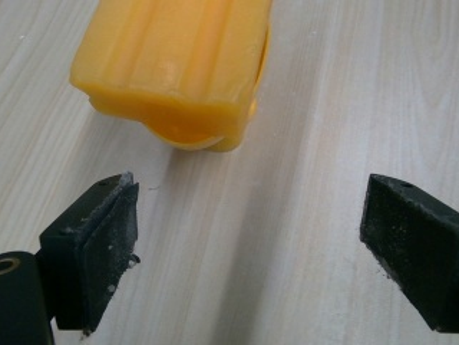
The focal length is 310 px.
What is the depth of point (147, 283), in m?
0.174
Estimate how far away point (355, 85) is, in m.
0.210
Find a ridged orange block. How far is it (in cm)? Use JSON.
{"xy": [168, 63], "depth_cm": 11.6}
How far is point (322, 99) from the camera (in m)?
0.208
